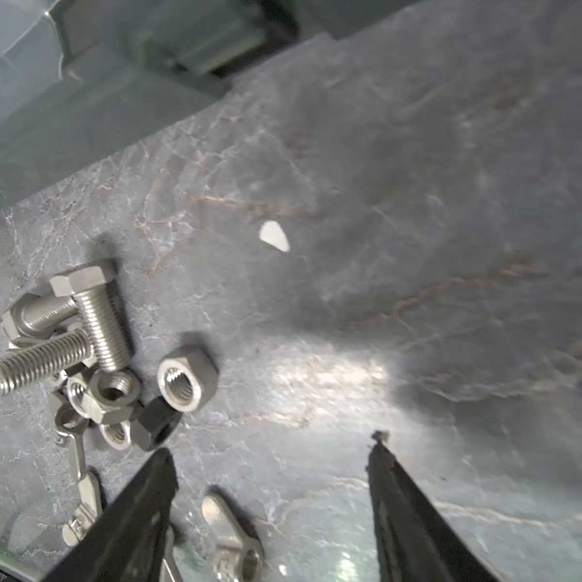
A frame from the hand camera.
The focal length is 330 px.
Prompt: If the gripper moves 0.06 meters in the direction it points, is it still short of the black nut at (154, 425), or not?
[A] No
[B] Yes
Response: A

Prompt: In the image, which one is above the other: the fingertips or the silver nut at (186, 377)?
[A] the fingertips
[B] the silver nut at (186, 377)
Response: B

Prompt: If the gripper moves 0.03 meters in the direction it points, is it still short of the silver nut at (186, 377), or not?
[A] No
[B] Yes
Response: B

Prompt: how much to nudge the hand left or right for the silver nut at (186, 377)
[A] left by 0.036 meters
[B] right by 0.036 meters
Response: A

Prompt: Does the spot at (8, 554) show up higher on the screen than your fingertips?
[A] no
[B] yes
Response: A

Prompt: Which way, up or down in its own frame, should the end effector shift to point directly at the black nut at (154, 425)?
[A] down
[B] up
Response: A

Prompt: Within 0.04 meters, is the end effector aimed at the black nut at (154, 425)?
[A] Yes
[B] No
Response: B

